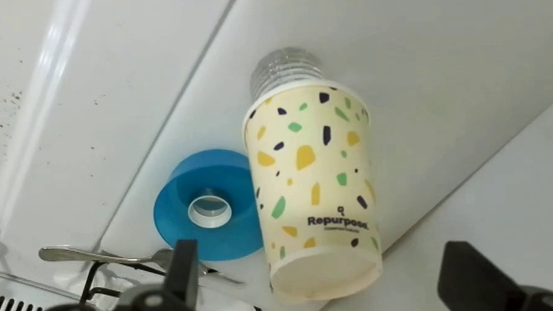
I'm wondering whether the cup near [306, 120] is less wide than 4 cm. no
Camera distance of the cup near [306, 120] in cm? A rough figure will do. 27
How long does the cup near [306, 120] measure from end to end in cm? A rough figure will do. 13
